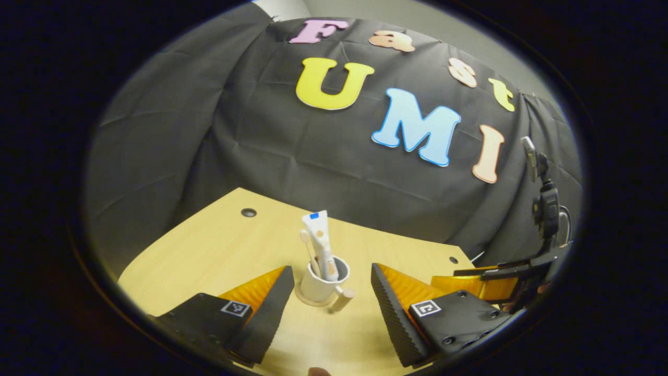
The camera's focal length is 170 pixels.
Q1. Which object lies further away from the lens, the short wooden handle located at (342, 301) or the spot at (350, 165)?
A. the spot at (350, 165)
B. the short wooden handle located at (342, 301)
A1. A

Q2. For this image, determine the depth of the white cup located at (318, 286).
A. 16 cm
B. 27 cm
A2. B

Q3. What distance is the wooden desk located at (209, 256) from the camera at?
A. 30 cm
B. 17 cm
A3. A

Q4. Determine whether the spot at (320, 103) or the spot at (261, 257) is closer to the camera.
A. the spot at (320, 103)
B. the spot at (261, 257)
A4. B

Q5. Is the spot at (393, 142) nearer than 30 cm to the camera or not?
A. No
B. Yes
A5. A

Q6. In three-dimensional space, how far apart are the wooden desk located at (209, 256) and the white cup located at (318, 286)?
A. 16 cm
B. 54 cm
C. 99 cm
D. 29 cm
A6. D

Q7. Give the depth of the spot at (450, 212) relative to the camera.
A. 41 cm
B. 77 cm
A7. B

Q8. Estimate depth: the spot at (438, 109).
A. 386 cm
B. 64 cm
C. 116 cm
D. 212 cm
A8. B

